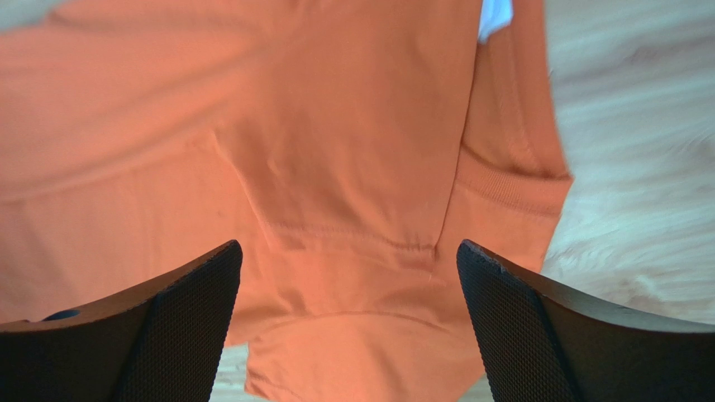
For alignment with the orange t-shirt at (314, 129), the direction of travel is left.
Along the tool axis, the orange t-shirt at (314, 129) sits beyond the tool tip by 11 cm.
